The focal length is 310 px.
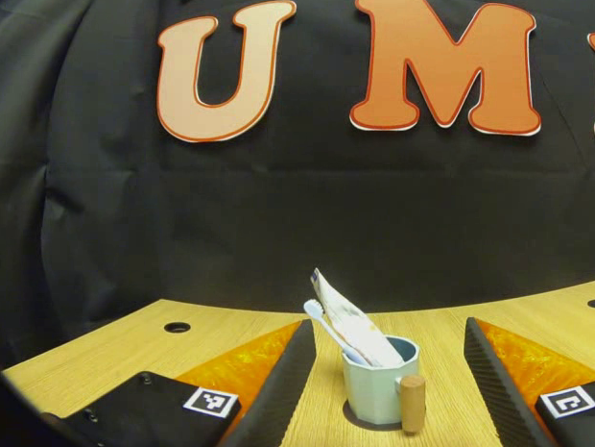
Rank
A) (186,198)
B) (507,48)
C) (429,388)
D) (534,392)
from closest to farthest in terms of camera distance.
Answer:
(534,392)
(429,388)
(507,48)
(186,198)

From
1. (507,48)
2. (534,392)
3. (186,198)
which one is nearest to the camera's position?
(534,392)

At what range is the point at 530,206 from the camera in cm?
46.3

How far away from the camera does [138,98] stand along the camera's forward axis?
597 mm

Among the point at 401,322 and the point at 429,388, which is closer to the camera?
the point at 429,388

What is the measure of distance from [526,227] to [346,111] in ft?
1.412

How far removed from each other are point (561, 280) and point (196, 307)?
2.747ft

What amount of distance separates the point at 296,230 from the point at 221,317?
278mm

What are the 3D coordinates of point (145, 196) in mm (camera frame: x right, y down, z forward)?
(-355, -57, 645)

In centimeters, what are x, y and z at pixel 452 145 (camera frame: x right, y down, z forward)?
(26.6, -15.4, 46.9)

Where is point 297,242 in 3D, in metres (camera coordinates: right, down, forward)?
(-0.002, 0.041, 0.589)

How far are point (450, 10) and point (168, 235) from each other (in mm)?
779

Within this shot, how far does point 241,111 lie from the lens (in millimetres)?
530

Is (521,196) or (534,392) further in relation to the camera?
(521,196)

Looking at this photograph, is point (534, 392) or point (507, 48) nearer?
point (534, 392)

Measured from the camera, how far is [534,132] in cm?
41.5

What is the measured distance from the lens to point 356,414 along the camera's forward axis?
0.954 feet

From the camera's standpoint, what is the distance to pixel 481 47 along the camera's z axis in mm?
395

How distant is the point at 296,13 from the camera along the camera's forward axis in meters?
0.462

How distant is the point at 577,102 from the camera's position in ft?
1.212

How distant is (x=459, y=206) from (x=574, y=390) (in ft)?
1.666

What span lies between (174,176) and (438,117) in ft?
1.757

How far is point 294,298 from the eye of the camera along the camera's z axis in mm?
631
